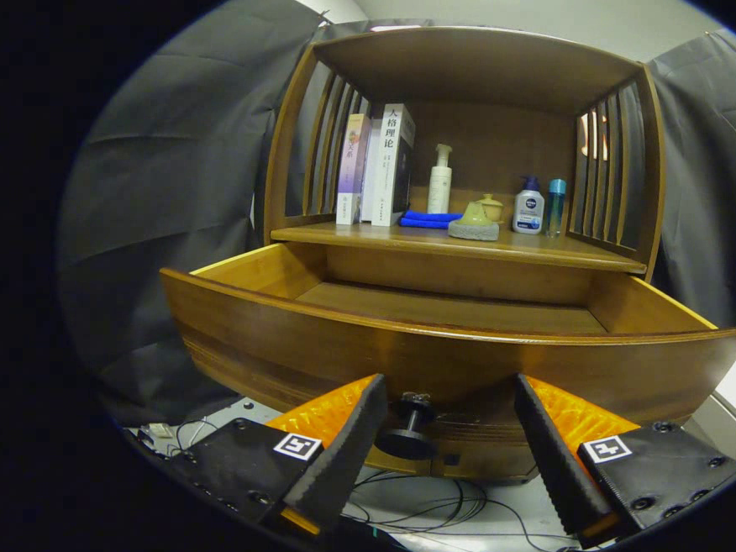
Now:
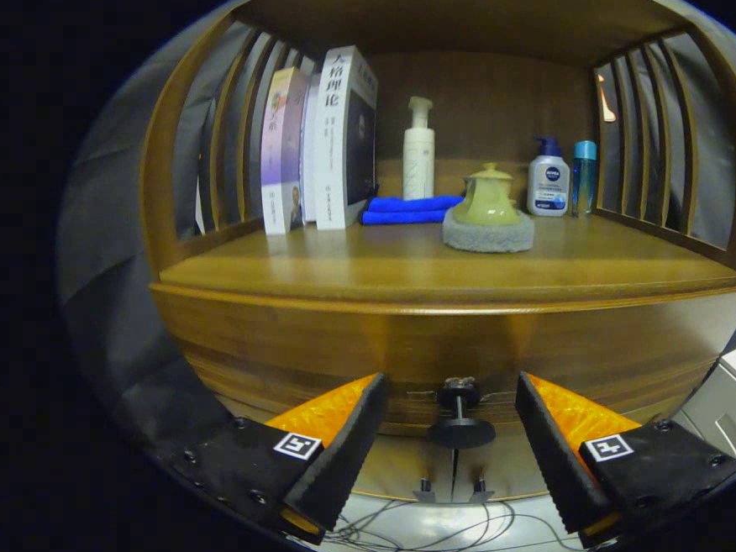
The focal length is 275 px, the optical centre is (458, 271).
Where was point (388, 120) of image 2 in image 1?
[421, 154]
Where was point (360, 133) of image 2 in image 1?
[402, 166]
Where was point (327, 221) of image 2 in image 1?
[378, 221]
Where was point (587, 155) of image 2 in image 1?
[559, 190]
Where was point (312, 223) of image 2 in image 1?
[367, 222]
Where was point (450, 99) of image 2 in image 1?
[466, 144]
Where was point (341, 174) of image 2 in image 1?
[391, 192]
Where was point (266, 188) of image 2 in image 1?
[341, 194]
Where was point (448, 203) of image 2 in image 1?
[454, 217]
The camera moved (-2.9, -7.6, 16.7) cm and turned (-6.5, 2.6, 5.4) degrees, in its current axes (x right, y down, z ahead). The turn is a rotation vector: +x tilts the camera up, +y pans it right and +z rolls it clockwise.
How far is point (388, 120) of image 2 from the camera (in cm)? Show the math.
Match in image 1: (421, 154)
Lens distortion: too large to triangulate
Estimated depth ≈ 39.0 cm
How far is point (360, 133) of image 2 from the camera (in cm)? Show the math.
Match in image 1: (402, 166)
Lens distortion: too large to triangulate
Estimated depth ≈ 29.6 cm
